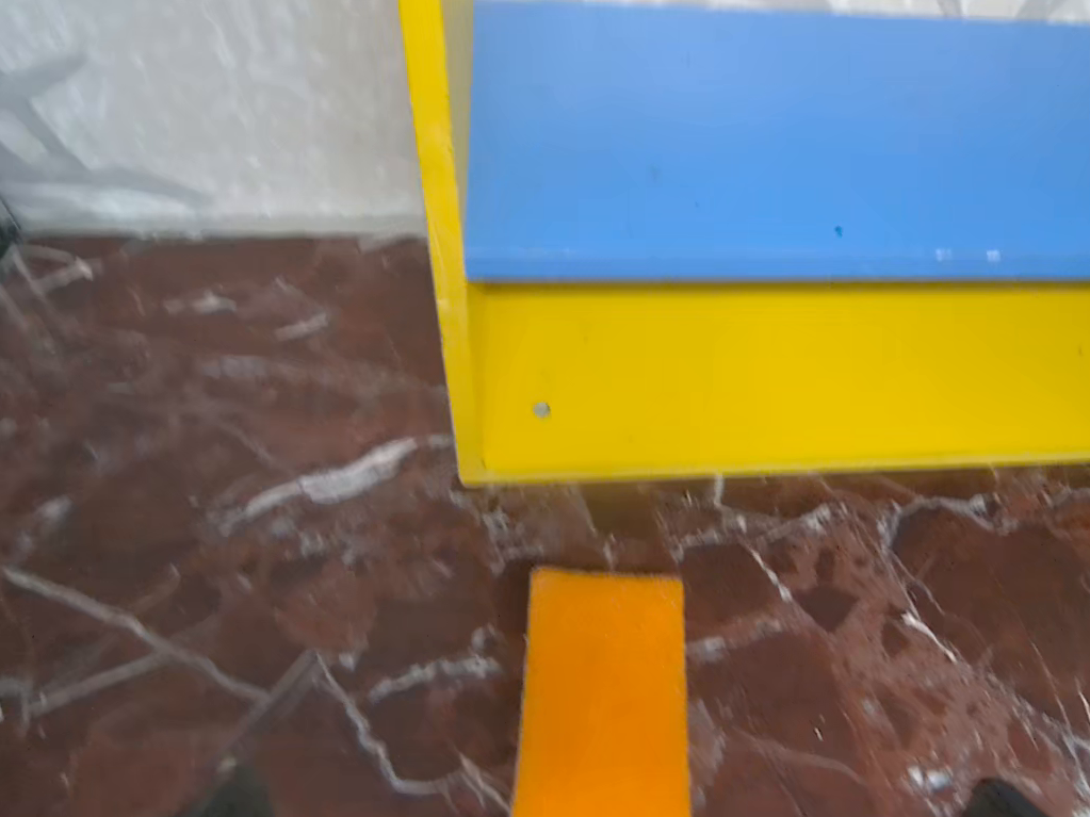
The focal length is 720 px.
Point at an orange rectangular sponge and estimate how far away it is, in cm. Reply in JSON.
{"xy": [601, 787], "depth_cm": 27.3}
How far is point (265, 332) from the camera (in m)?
0.426
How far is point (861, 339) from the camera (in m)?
0.446
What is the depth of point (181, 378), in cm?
40.0
